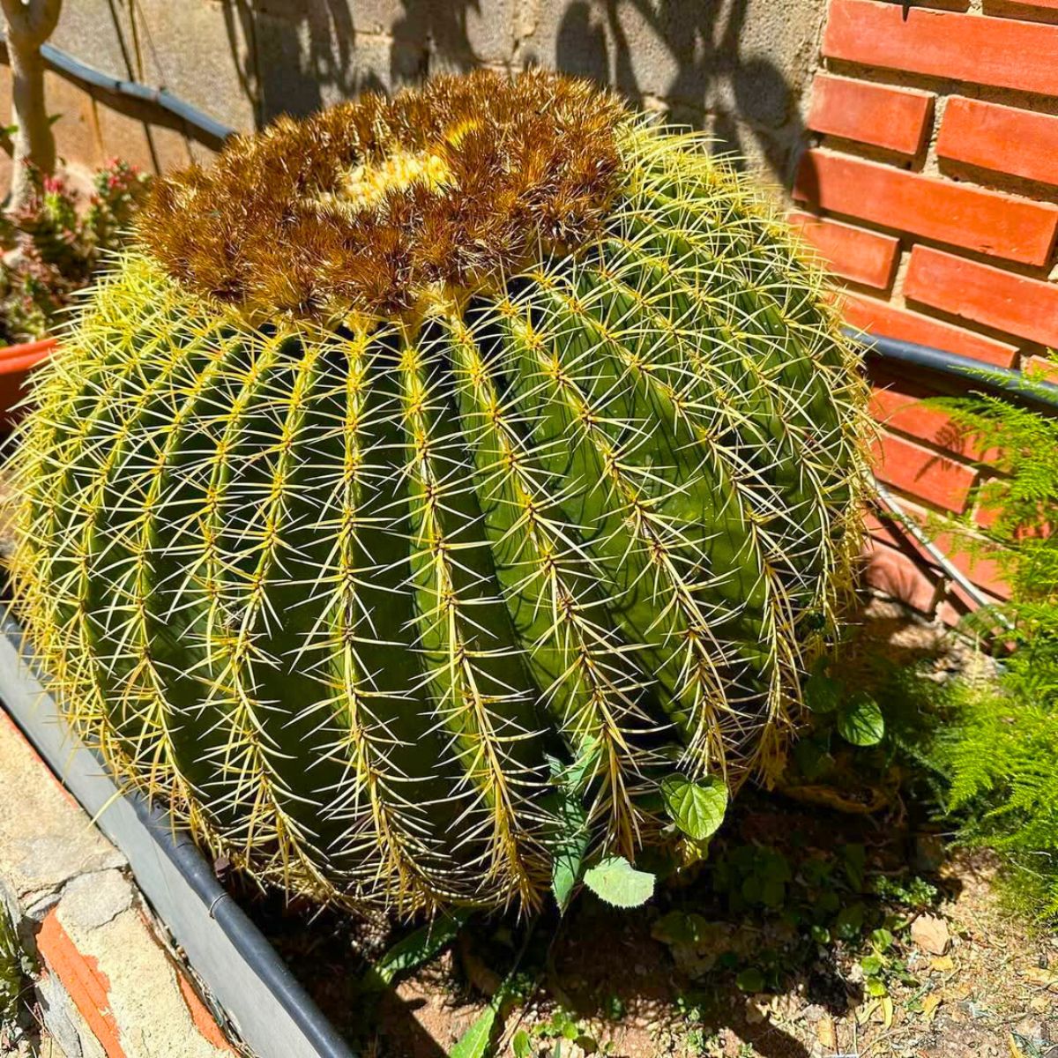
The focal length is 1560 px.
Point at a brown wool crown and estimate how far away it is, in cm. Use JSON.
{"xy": [392, 197], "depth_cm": 107.1}
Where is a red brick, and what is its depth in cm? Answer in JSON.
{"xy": [925, 331], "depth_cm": 146.1}
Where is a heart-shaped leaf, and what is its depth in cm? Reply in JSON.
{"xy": [695, 804], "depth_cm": 109.2}
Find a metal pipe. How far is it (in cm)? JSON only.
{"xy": [931, 547], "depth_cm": 151.9}
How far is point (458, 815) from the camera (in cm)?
107.6
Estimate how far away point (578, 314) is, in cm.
104.4
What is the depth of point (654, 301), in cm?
106.8
